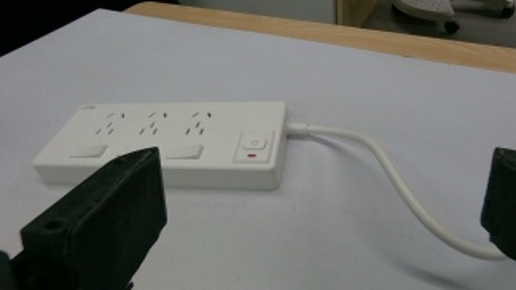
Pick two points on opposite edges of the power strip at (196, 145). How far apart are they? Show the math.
Physical span ~ 21.5 cm
Edges: (46, 145), (284, 145)
Apparent span = 284 - 46 = 238 px
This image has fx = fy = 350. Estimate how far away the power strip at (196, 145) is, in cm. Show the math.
Distance from the camera = focal length * physical span / apparent span = 350 * 21.5 / 238 = 31.6 cm
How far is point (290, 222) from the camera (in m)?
0.253
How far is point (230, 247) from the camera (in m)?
0.242
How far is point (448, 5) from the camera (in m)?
1.689
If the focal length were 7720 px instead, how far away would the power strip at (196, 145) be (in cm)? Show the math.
Distance from the camera = focal length * physical span / apparent span = 7720 * 21.5 / 238 = 697.4 cm
